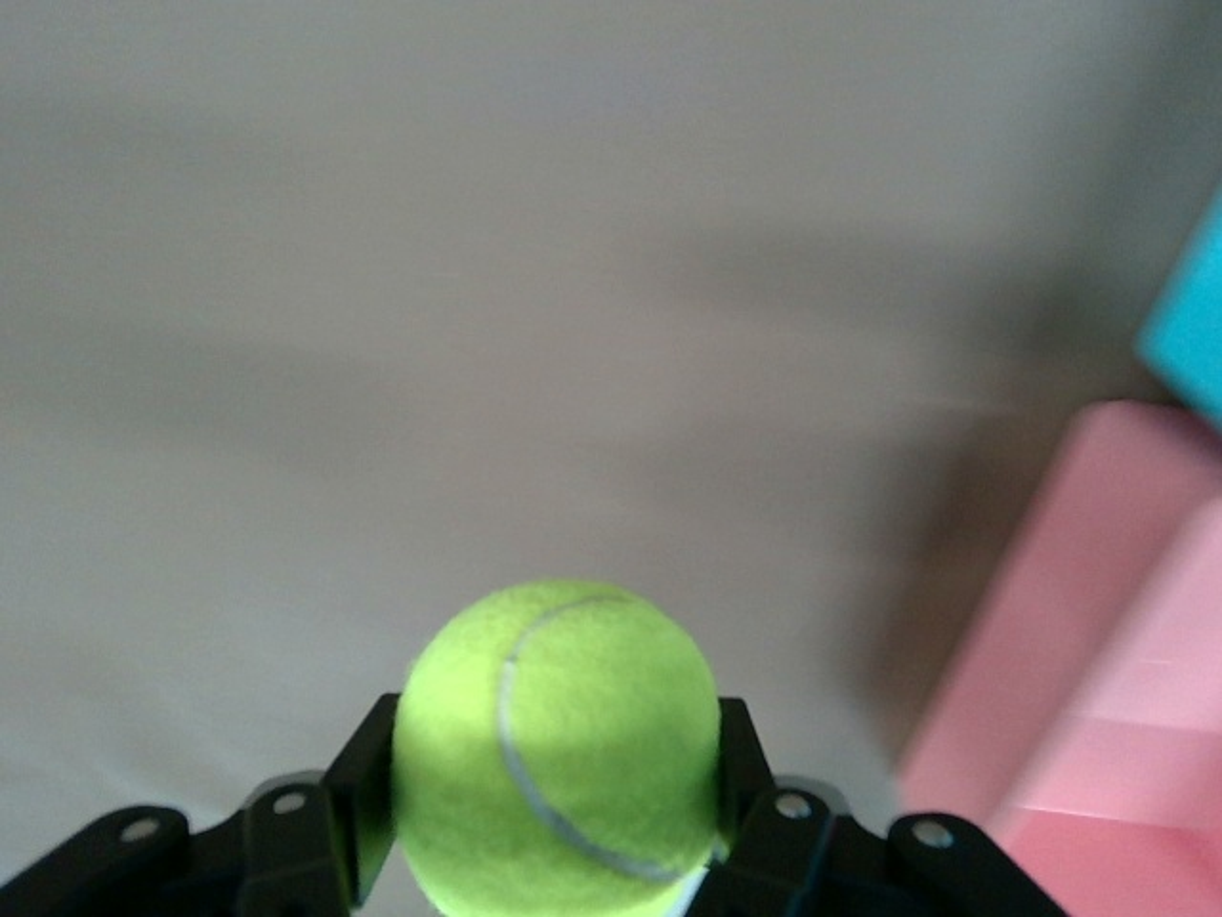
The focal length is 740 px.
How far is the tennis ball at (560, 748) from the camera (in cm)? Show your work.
Real span ~ 5.8 cm
Opposite edges: (394, 748), (716, 748)
Span in the image = 716 - 394 = 322 px
Distance from the camera = focal length * real span / span in the image = 740 * 5.8 / 322 = 13.3 cm
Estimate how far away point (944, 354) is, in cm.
32.0
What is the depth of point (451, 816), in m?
0.12
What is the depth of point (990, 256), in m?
0.30
